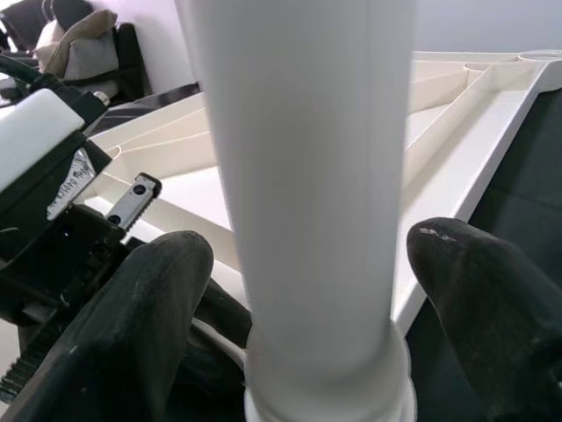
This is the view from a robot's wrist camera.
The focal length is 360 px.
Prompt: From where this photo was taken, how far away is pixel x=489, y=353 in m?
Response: 0.067

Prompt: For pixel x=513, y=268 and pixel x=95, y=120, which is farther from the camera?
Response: pixel x=95, y=120

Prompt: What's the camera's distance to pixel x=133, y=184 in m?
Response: 0.158

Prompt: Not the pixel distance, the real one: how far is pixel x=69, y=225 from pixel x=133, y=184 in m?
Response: 0.038

